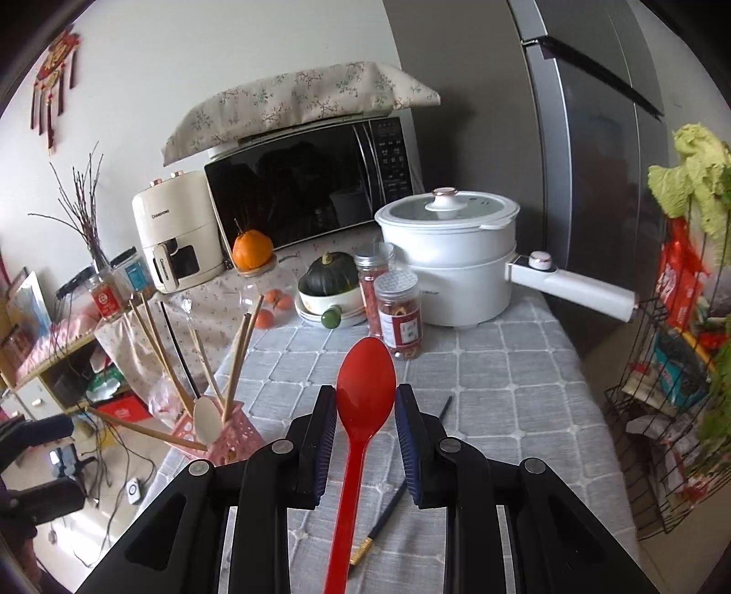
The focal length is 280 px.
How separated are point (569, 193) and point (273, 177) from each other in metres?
0.583

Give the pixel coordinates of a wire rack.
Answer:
(657,438)

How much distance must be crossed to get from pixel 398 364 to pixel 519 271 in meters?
0.225

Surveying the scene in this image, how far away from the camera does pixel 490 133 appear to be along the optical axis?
1.614 feet

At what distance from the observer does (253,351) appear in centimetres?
49.1

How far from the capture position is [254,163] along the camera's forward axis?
1.582 ft

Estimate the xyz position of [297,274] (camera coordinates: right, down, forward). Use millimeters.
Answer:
(-152, -101, 587)

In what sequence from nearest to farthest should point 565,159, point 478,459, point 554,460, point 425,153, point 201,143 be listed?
point 478,459, point 554,460, point 565,159, point 201,143, point 425,153

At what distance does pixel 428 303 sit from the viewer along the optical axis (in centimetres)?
41.4

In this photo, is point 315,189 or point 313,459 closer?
point 313,459

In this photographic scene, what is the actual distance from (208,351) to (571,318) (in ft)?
3.080

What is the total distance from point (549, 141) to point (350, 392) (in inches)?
21.71

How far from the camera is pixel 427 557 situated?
0.181 metres

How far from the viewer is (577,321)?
564mm

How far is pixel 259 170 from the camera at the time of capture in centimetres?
49.4

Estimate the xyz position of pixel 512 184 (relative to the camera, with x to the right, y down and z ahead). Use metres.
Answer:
(0.319, -0.302, 0.508)

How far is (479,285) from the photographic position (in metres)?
0.380

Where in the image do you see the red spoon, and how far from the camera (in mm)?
[366,388], 117 mm

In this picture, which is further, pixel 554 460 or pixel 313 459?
pixel 554 460
